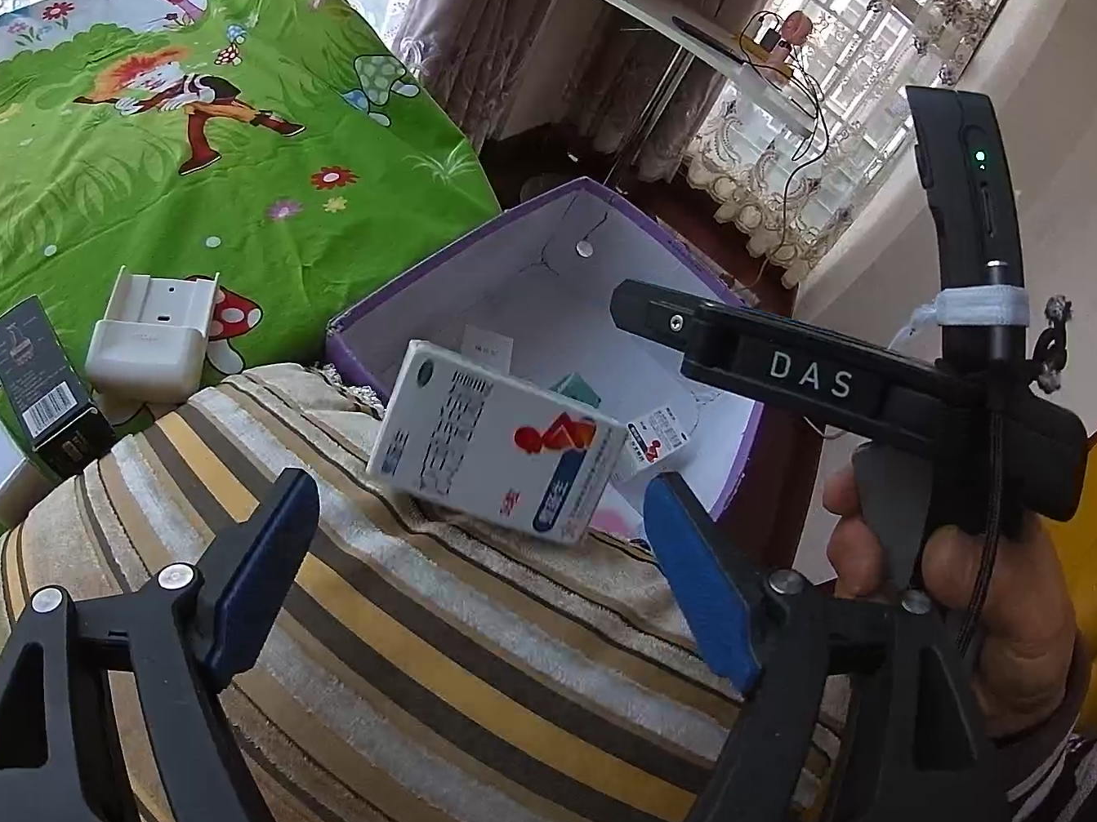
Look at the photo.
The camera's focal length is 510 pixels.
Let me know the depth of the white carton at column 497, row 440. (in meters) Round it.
0.14
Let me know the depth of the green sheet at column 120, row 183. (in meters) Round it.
0.29
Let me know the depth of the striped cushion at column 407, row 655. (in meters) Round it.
0.10
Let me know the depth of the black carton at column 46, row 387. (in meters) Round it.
0.16
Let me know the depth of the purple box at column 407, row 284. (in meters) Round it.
0.31
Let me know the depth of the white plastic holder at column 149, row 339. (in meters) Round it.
0.21
